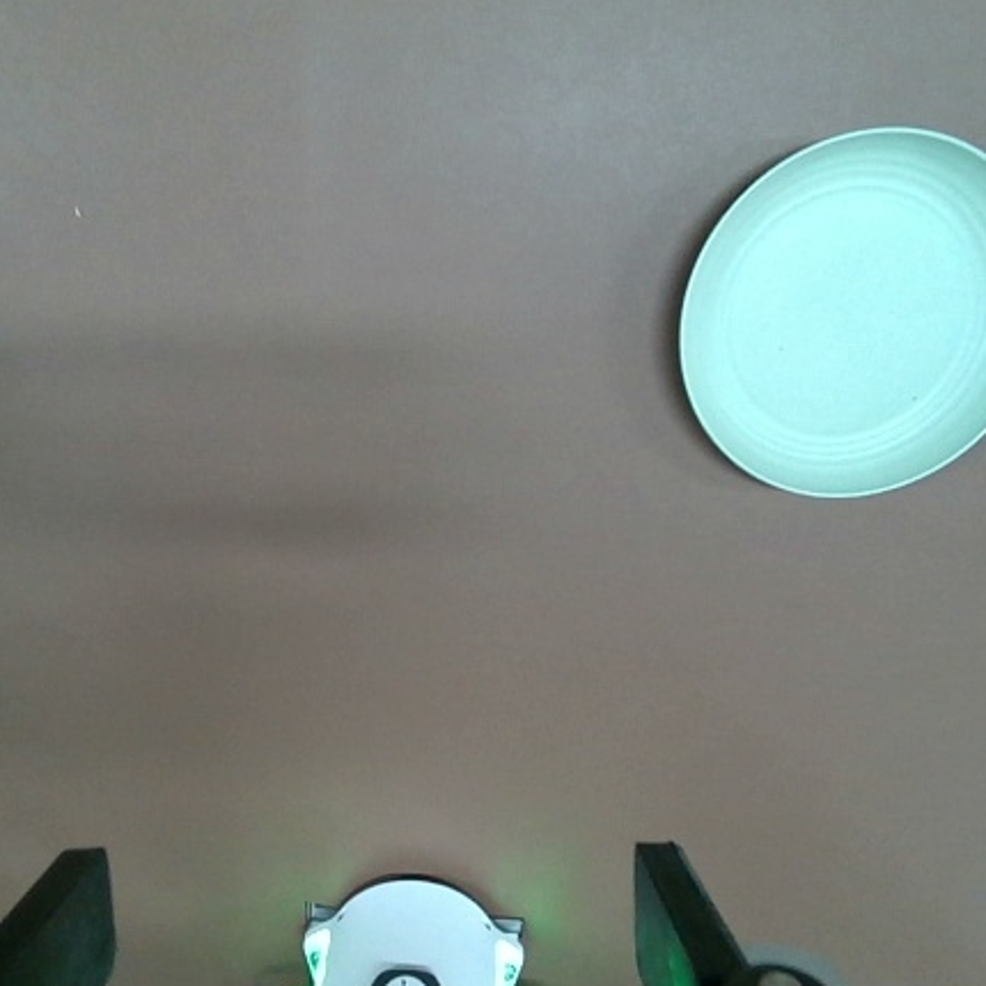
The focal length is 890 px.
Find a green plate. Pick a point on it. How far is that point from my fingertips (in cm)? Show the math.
Where the fingertips would meet: pixel (373, 860), depth: about 16.4 cm
Green plate: pixel (872, 287), depth: about 56.2 cm
Ahead = object depth - fingertip depth = 56.2 - 16.4 = 39.8 cm
Right of the fingertips: about 29.2 cm
Down from the fingertips: about -21.9 cm
Straight-line distance = sqrt(ahead^2 + right^2 + down^2) = sqrt(39.8^2 + 29.2^2 + (-21.9)^2) = 54.0 cm
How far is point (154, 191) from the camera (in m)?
0.56
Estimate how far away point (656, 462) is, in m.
0.61
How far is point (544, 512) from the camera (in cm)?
62.6
